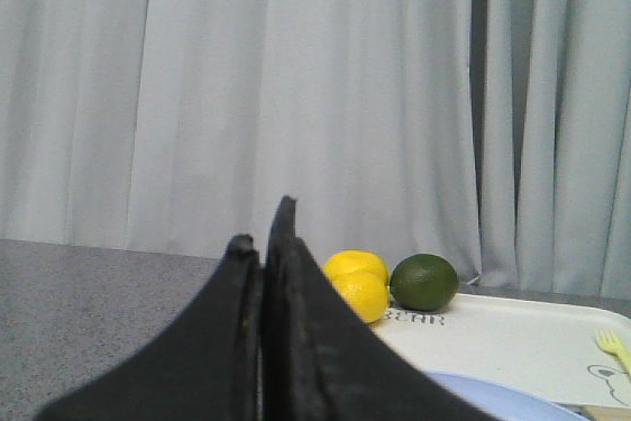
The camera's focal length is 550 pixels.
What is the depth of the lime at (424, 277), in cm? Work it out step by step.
Real size ≈ 6.6 cm
Edges: (424, 254), (424, 310)
Size in pixels = 310 - 254 = 56 px
Distance from the camera = focal length × real size / size in pixels = 550 × 6.6 / 56 = 64.8 cm
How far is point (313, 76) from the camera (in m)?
0.803
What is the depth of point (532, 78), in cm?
78.5
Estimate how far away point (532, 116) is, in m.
0.789
